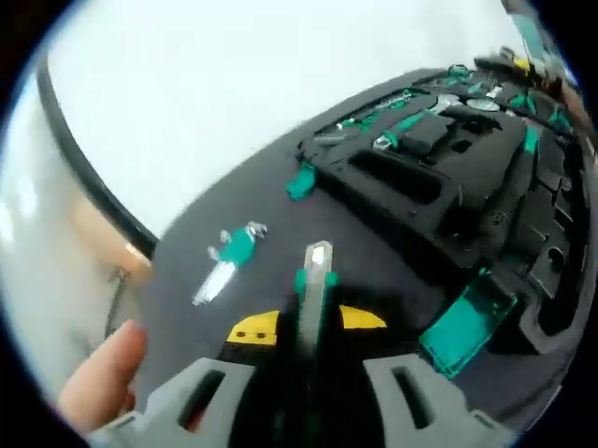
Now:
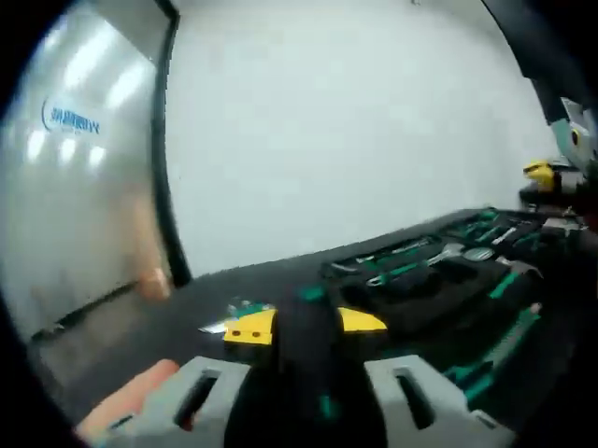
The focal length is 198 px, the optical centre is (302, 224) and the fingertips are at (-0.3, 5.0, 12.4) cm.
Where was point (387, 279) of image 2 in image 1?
[397, 136]
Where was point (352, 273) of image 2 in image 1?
[342, 142]
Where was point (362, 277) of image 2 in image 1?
[361, 141]
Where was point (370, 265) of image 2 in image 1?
[358, 127]
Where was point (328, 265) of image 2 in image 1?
[309, 141]
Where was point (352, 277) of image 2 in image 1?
[346, 145]
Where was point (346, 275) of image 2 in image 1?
[334, 146]
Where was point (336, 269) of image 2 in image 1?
[321, 142]
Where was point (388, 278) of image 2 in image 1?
[397, 134]
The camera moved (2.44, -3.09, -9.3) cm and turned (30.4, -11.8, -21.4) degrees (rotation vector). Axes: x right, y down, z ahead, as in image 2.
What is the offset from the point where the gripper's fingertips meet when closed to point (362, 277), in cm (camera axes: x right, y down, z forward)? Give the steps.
Same point in image 1: (361, 141)
Lens distortion: small
Without the rotation = (361, 141) rotated by (-30.4, 11.8, 21.4) degrees = (413, 283)
Disparity in x = 413 - 362 = 51 px
Pixels from centre = 413 - 302 = 111 px
Depth = (focal length × move right - pixels from centre × move ahead) / disparity = (198 × 2.44 - 111 × (-9.3)) / 51 = (483.12 - (-1032.3)) / 51 = 1515.42 / 51 = 29.7 cm
Right of the camera ≈ 9.4 cm
Down from the camera ≈ 8.5 cm
From the fingertips = (right, down, depth) - fingertips = (9.4, 8.5, 29.7) - (-0.3, 5.0, 12.4) = (9.7, 3.5, 17.3) cm
Between the fingers? no
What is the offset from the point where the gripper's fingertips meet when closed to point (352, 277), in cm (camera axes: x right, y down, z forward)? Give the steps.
Same point in image 1: (346, 145)
Lens distortion: small
Without the rotation = (346, 145) rotated by (-30.4, 11.8, 21.4) degrees = (396, 280)
Disparity in x = 396 - 352 = 44 px
Pixels from centre = 396 - 302 = 94 px
Depth = (focal length × move right - pixels from centre × move ahead) / disparity = (198 × 2.44 - 94 × (-9.3)) / 44 = (483.12 - (-874.2)) / 44 = 1357.32 / 44 = 30.8 cm
Right of the camera ≈ 8.2 cm
Down from the camera ≈ 8.8 cm
From the fingertips = (right, down, depth) - fingertips = (8.2, 8.8, 30.8) - (-0.3, 5.0, 12.4) = (8.5, 3.8, 18.4) cm
Between the fingers? no
